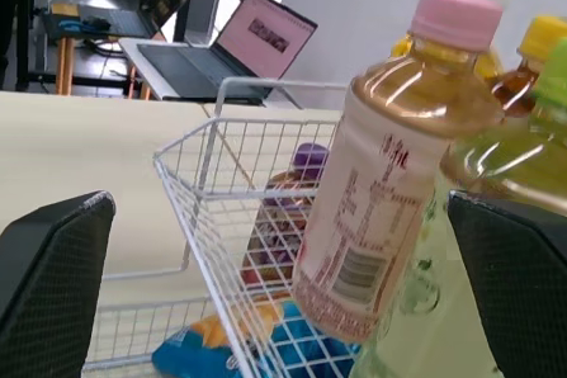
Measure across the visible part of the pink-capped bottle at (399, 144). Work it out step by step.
Actual size: about 15.3 cm
Edges: (300, 306), (488, 0)
Size in the image = sqrt((488 - 300)^2 + (306 - 0)^2) = 359 px
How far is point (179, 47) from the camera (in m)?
1.36
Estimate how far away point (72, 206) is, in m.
0.09
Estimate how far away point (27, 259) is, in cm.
6.8
